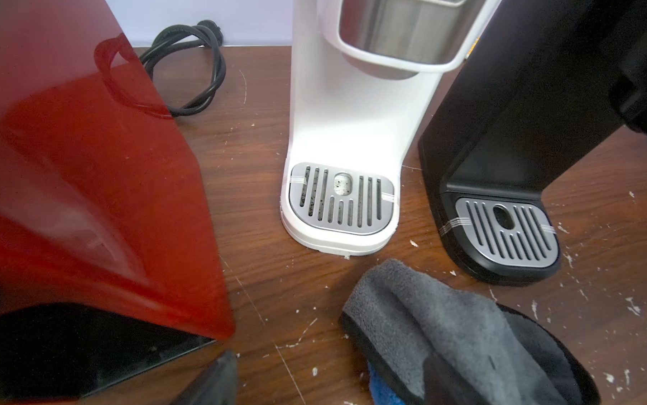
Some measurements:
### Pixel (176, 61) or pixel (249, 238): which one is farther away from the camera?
Pixel (176, 61).

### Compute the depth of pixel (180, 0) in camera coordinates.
36.1 cm.

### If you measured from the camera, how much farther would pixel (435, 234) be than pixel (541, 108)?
6.4 cm.

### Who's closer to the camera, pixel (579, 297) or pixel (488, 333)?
Pixel (488, 333).

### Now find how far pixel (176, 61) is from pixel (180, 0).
9.3 cm.

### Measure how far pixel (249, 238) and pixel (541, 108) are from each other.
26.2 cm.

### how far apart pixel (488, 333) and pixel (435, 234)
13.0 cm.

